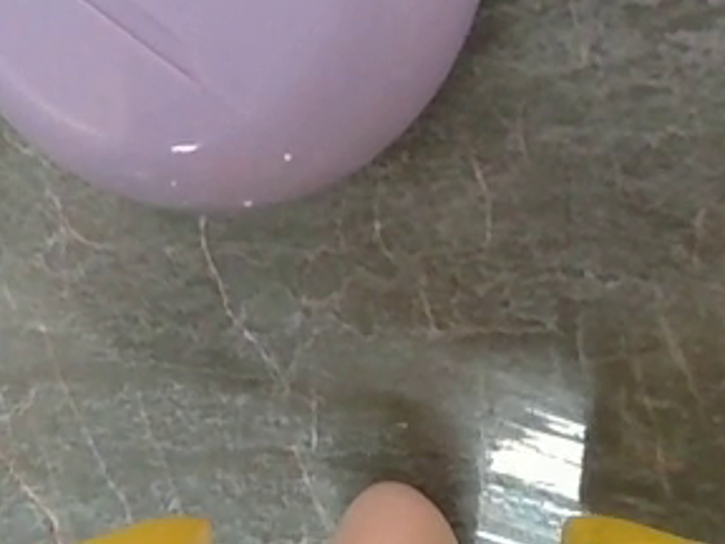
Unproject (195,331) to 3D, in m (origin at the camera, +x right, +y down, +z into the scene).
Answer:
(-0.018, 0.006, 0.110)

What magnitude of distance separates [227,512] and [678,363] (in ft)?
0.182

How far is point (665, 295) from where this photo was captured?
92 millimetres

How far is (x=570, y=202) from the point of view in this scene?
0.299 feet

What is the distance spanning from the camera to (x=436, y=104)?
3.62 inches

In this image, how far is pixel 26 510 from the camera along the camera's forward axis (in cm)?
12.9

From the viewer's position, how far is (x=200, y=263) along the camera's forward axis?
0.107m

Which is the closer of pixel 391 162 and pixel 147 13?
pixel 147 13

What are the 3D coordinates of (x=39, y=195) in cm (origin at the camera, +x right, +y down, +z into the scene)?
(-3.6, -0.9, 11.1)

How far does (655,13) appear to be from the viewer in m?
0.082

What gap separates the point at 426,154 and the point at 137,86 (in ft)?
0.096

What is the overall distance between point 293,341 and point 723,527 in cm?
4.7

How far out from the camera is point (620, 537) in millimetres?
85

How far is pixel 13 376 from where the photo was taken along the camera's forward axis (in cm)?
12.2

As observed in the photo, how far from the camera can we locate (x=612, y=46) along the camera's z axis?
8.5cm

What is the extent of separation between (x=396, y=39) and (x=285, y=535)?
0.065 metres

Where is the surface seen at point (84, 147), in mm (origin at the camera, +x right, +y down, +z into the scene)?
(-23, -11, 83)

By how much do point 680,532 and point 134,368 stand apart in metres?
0.062

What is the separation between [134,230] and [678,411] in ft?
0.196

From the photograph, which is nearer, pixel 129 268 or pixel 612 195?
pixel 612 195
